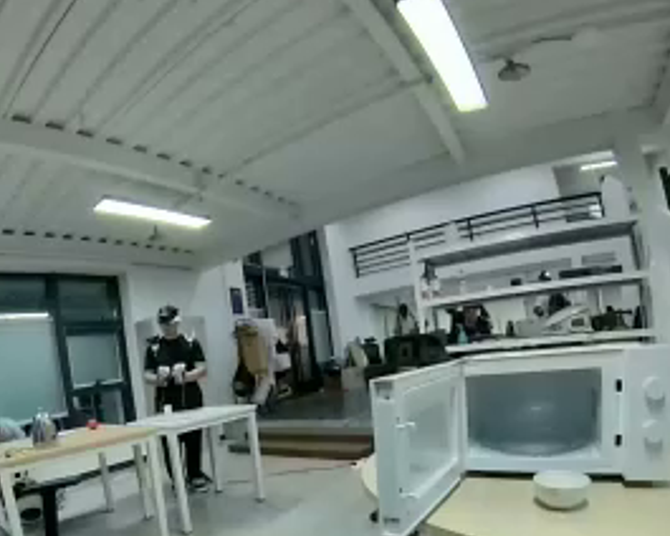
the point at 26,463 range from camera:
1.30 m
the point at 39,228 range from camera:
3.50 m
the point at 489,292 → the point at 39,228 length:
4.55 m
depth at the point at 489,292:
3.64 m
